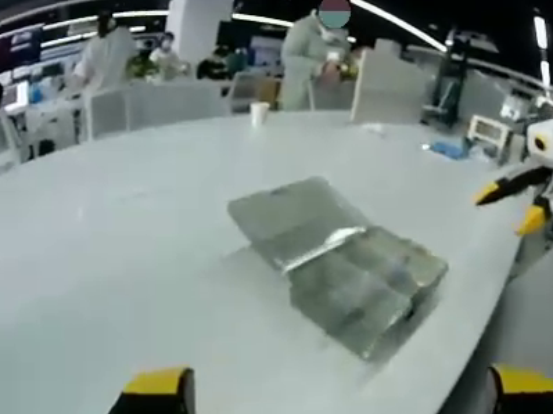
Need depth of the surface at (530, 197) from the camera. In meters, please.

Approximately 0.765 meters

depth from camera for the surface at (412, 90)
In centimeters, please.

Approximately 154.1 centimeters

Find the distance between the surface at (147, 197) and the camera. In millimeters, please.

Approximately 555 millimeters

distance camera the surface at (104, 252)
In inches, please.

Approximately 15.4 inches

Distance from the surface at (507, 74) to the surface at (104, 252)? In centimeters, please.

Approximately 627.1 centimeters

